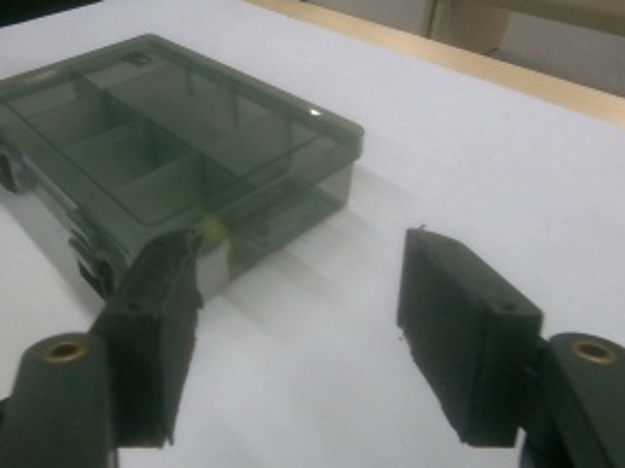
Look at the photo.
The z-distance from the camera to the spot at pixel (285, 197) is 21.5 centimetres.
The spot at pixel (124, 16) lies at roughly 49.7 centimetres from the camera.
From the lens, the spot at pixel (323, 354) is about 20.2 centimetres away.
